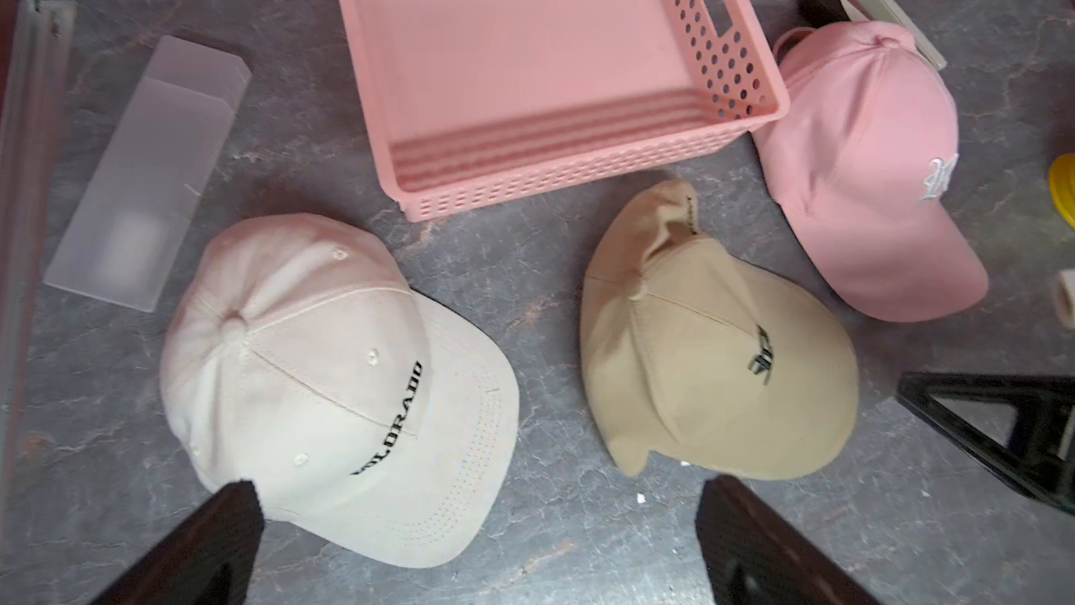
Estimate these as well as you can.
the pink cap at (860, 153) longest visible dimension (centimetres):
25
